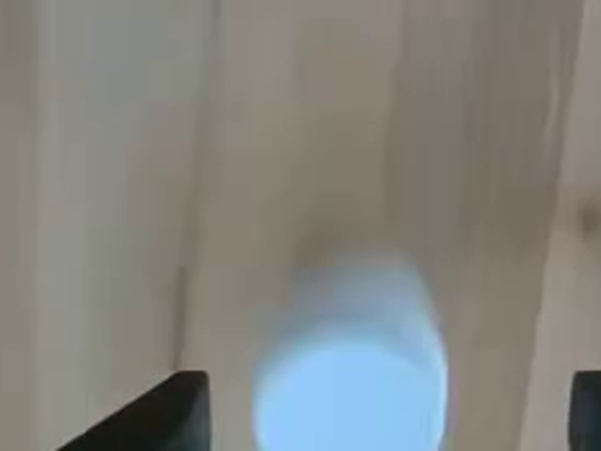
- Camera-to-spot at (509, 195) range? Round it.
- Approx. 22 cm
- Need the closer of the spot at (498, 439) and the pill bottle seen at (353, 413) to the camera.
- The pill bottle seen at (353, 413)
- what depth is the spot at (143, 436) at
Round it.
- Approx. 9 cm
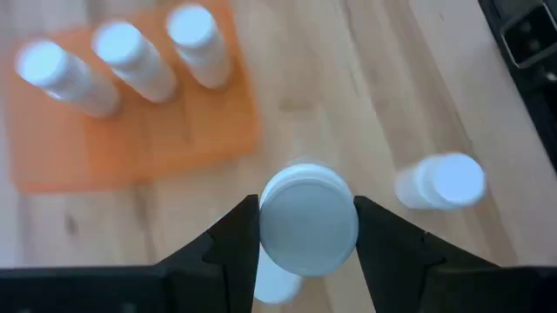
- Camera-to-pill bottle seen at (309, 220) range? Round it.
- Approx. 10 cm
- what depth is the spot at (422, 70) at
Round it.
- Approx. 29 cm
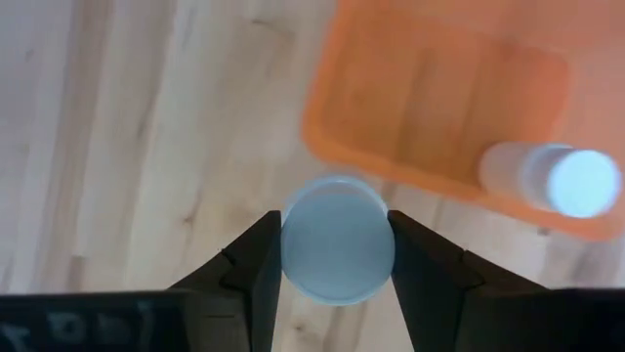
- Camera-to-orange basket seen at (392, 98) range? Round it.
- Approx. 23 cm
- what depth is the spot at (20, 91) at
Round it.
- Approx. 23 cm
